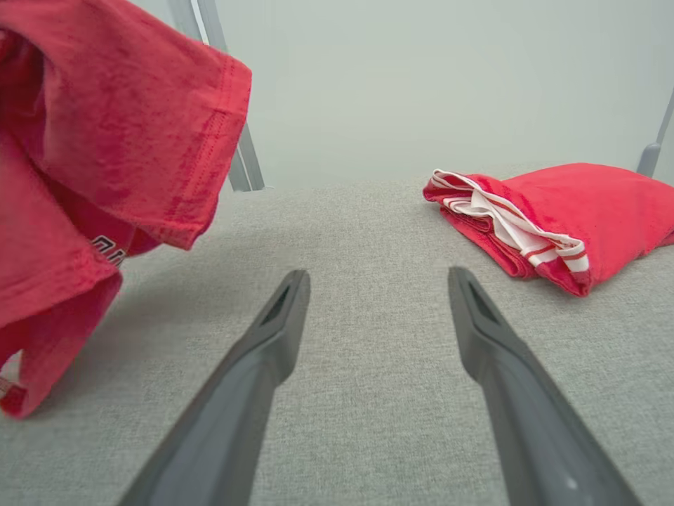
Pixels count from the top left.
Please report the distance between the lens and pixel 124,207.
It's 7.8in away.
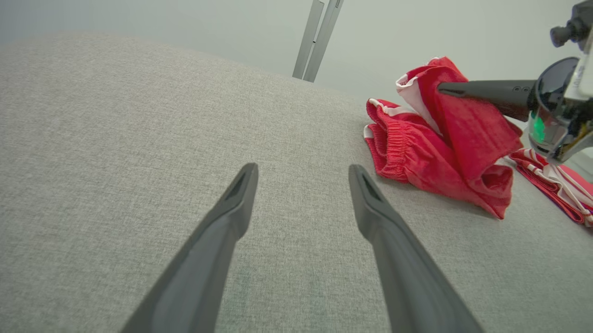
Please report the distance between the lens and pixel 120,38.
It's 13.3in away.
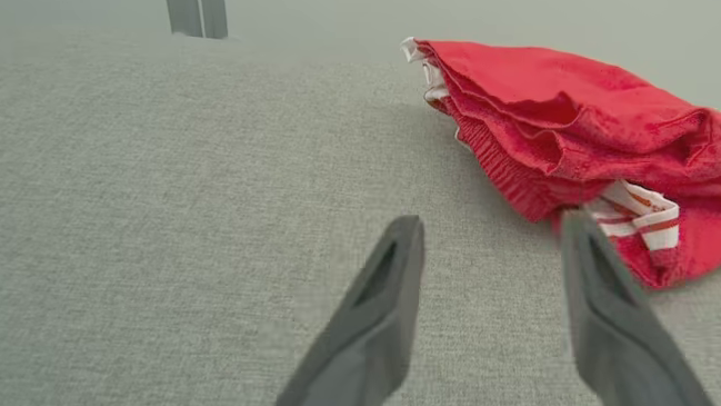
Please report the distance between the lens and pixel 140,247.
It's 10.1in away.
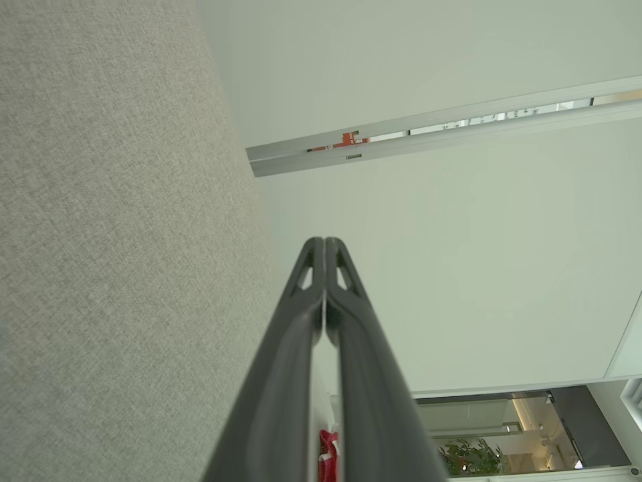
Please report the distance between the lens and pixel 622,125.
It's 25.6in away.
